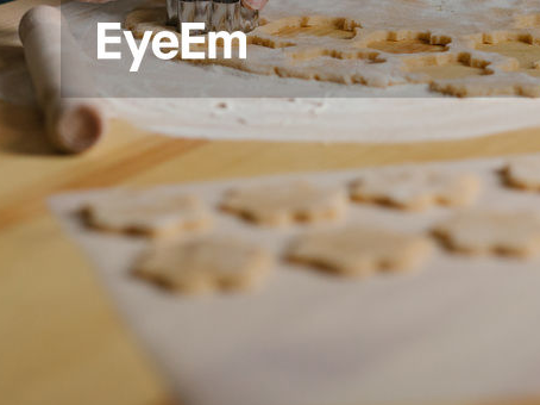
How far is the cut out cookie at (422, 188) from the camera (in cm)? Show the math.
Edge pixels: (350, 192), (478, 185)
Real size ≈ 6.0 cm
Size in pixels = √((478 - 350)² + (192 - 185)²) = 128 px
Focal length ≈ 1300 px
Depth = focal length · real size / size in pixels = 1300 · 6.0 / 128 = 60.9 cm
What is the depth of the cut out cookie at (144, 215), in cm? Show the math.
Edge pixels: (79, 215), (208, 215)
Real size ≈ 5.8 cm
Size in pixels = 208 - 79 = 129 px
Depth = focal length · real size / size in pixels = 1300 · 5.8 / 129 = 58.4 cm
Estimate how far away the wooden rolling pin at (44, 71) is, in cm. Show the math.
Edge pixels: (27, 10), (86, 151)
Real size ≈ 8.6 cm
Size in pixels = √((86 - 27)² + (151 - 10)²) = 153 px
Depth = focal length · real size / size in pixels = 1300 · 8.6 / 153 = 73.1 cm
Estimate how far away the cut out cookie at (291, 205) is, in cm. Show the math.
Edge pixels: (219, 207), (347, 198)
Real size ≈ 5.9 cm
Size in pixels = √((347 - 219)² + (207 - 198)²) = 128 px
Depth = focal length · real size / size in pixels = 1300 · 5.9 / 128 = 59.9 cm
